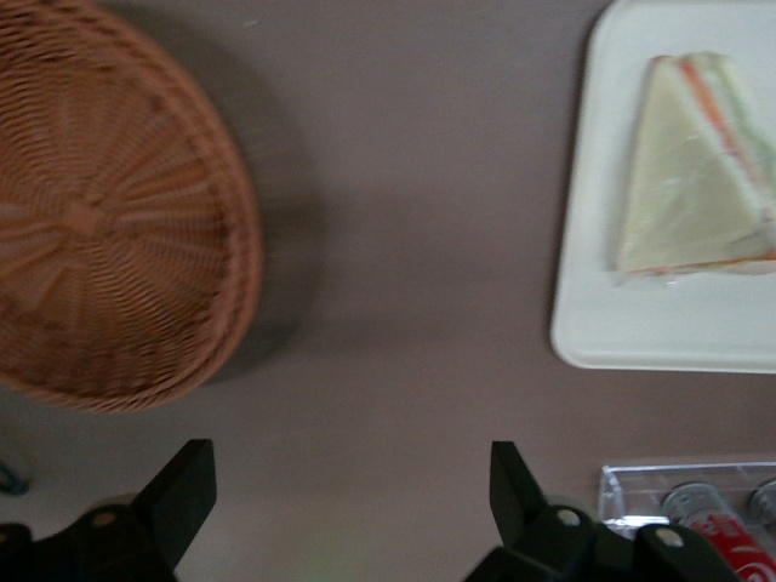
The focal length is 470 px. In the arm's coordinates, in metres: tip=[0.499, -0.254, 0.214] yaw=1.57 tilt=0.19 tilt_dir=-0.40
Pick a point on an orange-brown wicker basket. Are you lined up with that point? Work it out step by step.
Orange-brown wicker basket: at (130, 243)
Going straight down, the gripper lands at: (393, 271)
Offset right in the image ≈ -0.202 m
Offset up in the image ≈ 0.025 m
Image right, in the arm's axes = (cos(yaw), sin(yaw)) = (cos(1.57), sin(1.57)) = (0.001, 1.000)
Image up, in the arm's axes = (-sin(yaw), cos(yaw)) = (-1.000, 0.001)
Move = offset right × image right + offset up × image up = -0.202 × (0.001, 1.000) + 0.025 × (-1.000, 0.001) = (-0.025, -0.202) m
Goal = tip + move = (0.499, -0.254) + (-0.025, -0.202) = (0.474, -0.456) m
Length of the move = √((-0.025)² + (-0.202)²) = 0.204 m
Lined up (within 0.02 m)? 0.204 ≥ 0.02, so no
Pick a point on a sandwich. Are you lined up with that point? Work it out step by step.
Sandwich: at (701, 188)
Going straight down, the gripper lands at: (393, 271)
Offset right in the image ≈ 0.209 m
Offset up in the image ≈ 0.066 m
Image right, in the arm's axes = (cos(yaw), sin(yaw)) = (cos(1.57), sin(1.57)) = (0.001, 1.000)
Image up, in the arm's axes = (-sin(yaw), cos(yaw)) = (-1.000, 0.001)
Move = offset right × image right + offset up × image up = 0.209 × (0.001, 1.000) + 0.066 × (-1.000, 0.001) = (-0.066, 0.209) m
Goal = tip + move = (0.499, -0.254) + (-0.066, 0.209) = (0.433, -0.045) m
Length of the move = √((-0.066)² + 0.209²) = 0.219 m
Lined up (within 0.02 m)? 0.219 ≥ 0.02, so no
